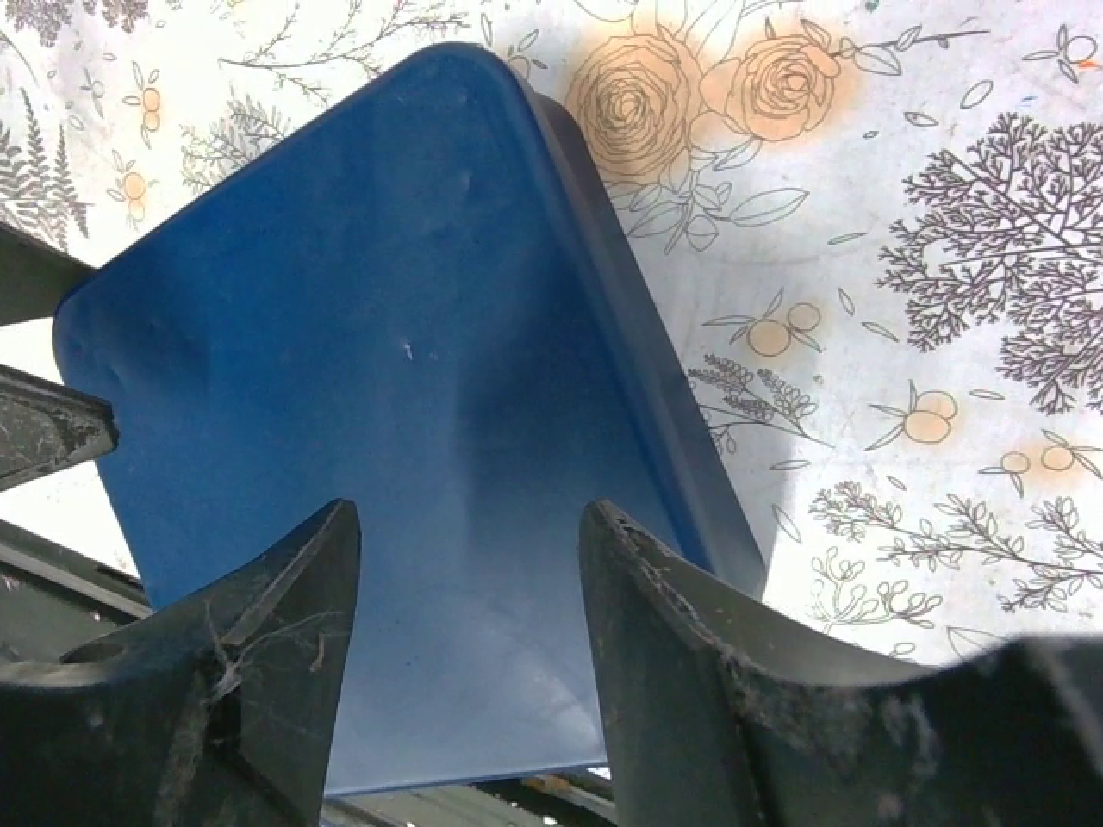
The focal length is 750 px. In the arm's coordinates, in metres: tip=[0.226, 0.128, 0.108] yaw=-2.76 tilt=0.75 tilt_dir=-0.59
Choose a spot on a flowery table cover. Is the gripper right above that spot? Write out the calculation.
Flowery table cover: at (898, 167)
Spot straight below the gripper: (544, 458)
Offset right in the image ~ 0.067 m
Offset up in the image ~ 0.069 m
Image right, in the arm's axes = (cos(yaw), sin(yaw)) = (cos(-2.76), sin(-2.76)) = (-0.928, -0.372)
Image up, in the arm's axes = (-sin(yaw), cos(yaw)) = (0.372, -0.928)
Move = offset right * image right + offset up * image up = 0.067 * (-0.928, -0.372) + 0.069 * (0.372, -0.928) = (-0.037, -0.089) m
Target = tip + move = (0.226, 0.128) + (-0.037, -0.089) = (0.189, 0.039) m
Length of the move = sqrt((-0.037)**2 + (-0.089)**2) = 0.096 m
Lined up (within 0.02 m)? 0.096 >= 0.02, so no
